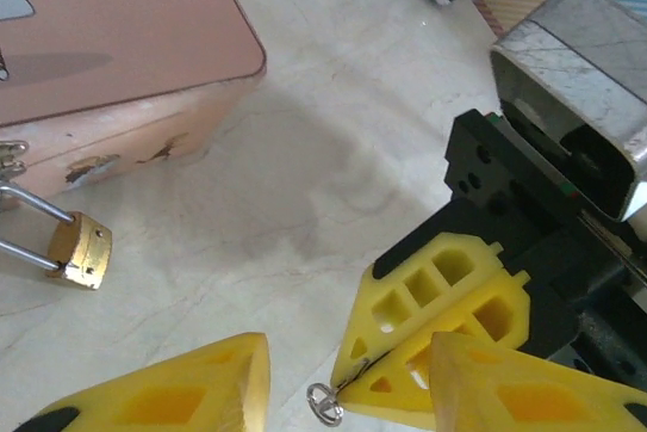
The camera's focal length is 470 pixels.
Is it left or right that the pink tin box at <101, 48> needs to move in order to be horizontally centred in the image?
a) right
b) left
a
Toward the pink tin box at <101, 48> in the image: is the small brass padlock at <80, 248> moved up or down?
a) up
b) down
a
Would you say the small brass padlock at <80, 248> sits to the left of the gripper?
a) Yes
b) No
a
